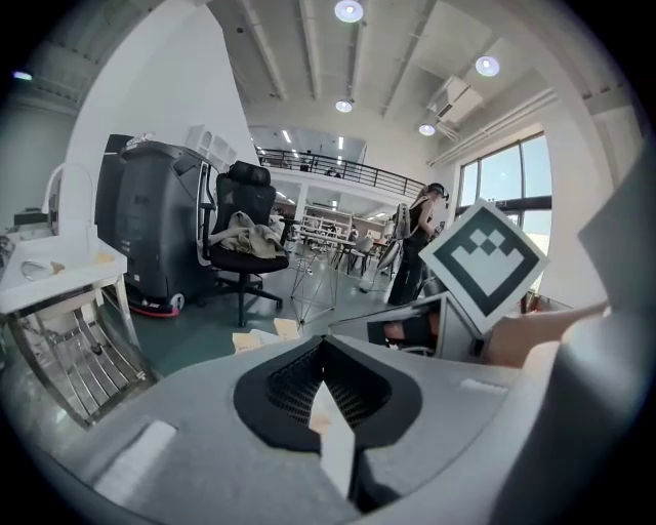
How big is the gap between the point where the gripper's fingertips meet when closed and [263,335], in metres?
0.230

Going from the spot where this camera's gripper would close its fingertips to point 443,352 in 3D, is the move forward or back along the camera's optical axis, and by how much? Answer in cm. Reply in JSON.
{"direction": "back", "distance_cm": 3.8}

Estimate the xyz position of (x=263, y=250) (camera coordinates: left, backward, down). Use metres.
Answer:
(0.413, -1.025, -0.062)

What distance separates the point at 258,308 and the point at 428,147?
24.793ft

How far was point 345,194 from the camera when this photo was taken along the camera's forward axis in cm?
549.0

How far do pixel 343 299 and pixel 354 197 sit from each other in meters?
4.801

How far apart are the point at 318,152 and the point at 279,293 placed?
6.268 meters

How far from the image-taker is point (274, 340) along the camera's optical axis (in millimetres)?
268

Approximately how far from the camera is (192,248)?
878 millimetres

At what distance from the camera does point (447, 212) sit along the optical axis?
4.457 meters

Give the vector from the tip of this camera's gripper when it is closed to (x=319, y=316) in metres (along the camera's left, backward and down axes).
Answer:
(0.049, -1.196, 0.443)

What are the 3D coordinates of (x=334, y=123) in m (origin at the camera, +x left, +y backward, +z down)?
(-0.401, -4.688, -5.109)

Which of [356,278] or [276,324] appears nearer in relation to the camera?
[276,324]

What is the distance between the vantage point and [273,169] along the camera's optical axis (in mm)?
5309

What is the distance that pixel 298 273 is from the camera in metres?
2.344

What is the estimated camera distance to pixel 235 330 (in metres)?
0.845

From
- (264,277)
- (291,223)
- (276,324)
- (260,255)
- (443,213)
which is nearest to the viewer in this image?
(276,324)

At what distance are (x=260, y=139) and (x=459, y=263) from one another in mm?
8057

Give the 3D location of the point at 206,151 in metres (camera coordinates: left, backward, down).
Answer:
(1.727, -1.667, -1.599)

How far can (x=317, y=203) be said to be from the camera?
6454mm

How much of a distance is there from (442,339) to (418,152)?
23.832 feet

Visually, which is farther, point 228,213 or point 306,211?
point 306,211

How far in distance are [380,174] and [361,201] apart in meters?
1.245

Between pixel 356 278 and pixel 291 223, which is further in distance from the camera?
pixel 356 278

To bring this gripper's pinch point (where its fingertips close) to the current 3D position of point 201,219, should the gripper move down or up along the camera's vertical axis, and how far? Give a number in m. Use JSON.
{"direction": "up", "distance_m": 0.337}

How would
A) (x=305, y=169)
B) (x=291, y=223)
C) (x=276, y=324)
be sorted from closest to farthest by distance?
(x=276, y=324) → (x=291, y=223) → (x=305, y=169)

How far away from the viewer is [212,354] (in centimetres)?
62.0
